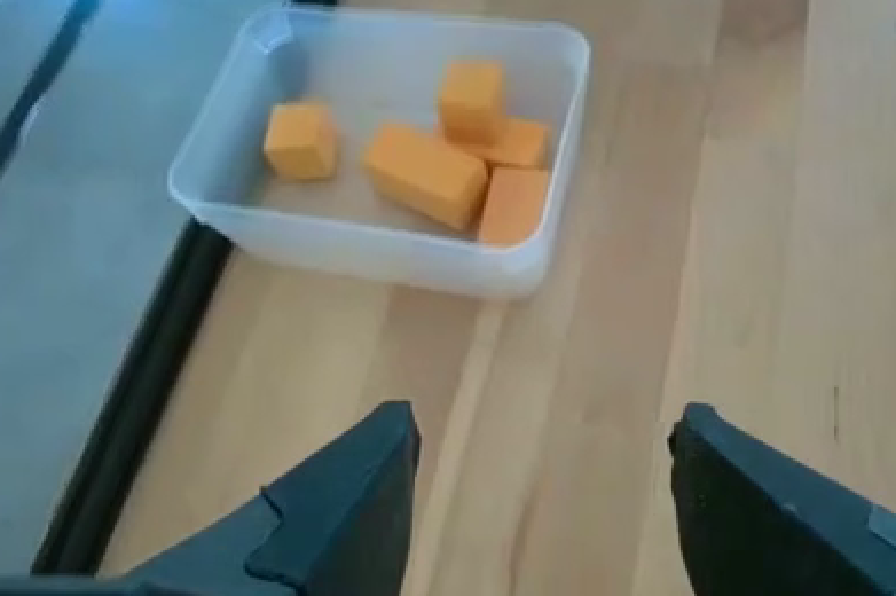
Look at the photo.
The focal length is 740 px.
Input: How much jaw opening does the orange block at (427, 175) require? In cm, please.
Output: 3.8 centimetres
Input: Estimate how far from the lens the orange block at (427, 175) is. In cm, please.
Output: 38.9 centimetres
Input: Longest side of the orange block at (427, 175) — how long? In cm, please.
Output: 6.8 centimetres
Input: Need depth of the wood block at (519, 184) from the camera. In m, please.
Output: 0.390 metres
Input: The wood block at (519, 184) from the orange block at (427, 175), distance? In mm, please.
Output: 48 millimetres
